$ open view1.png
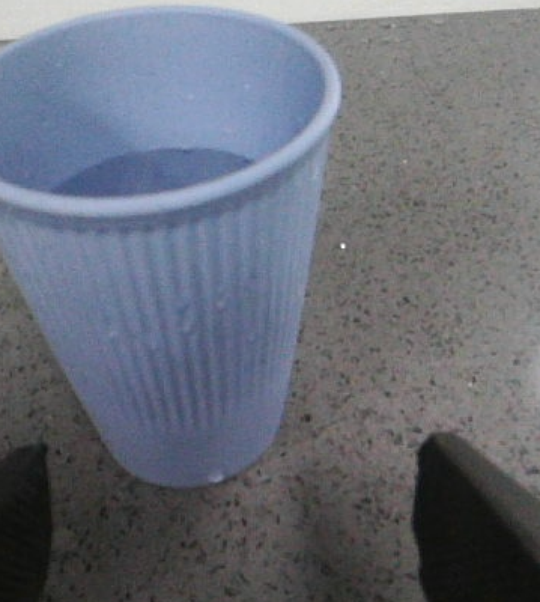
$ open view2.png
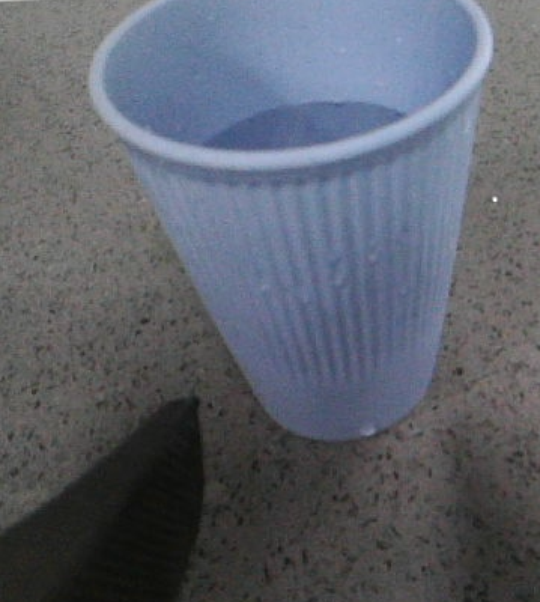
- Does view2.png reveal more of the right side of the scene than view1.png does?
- No.
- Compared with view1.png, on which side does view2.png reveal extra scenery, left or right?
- Left.
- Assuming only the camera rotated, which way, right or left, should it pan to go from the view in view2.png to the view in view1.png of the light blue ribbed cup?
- Right.
